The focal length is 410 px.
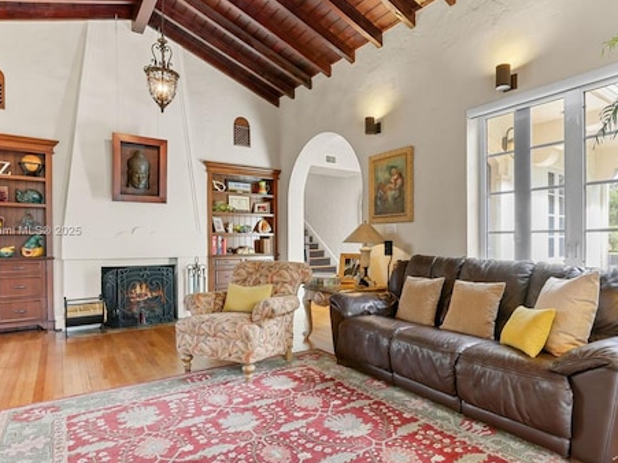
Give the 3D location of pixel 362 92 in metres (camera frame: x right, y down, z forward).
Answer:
(0.69, -1.76, 5.17)

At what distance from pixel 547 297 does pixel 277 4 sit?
164 inches

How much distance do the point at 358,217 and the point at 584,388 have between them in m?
7.52

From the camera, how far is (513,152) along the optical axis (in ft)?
11.7

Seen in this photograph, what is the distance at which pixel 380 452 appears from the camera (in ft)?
7.15

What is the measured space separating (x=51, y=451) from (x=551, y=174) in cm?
394

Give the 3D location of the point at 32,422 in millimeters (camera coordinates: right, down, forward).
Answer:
(-1756, 1224, 2792)

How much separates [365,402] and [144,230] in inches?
164

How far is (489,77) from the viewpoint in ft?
11.8

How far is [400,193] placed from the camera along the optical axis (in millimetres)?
4597

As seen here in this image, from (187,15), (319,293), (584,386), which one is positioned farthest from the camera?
(187,15)

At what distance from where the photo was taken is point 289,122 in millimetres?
6767

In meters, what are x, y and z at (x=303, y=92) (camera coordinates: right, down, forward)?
(-0.06, -2.15, 6.37)

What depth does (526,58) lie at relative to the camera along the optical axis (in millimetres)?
3301

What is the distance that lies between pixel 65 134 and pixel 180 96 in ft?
5.07

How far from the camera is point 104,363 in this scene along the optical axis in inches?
162

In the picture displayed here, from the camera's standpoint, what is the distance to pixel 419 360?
110 inches

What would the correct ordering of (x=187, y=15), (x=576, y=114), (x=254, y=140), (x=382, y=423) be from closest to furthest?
(x=382, y=423) → (x=576, y=114) → (x=187, y=15) → (x=254, y=140)

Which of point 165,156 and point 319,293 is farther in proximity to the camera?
point 165,156

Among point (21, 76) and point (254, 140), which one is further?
point (254, 140)

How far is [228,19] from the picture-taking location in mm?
5456

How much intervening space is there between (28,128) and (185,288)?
9.13ft

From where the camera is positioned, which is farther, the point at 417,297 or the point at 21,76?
the point at 21,76
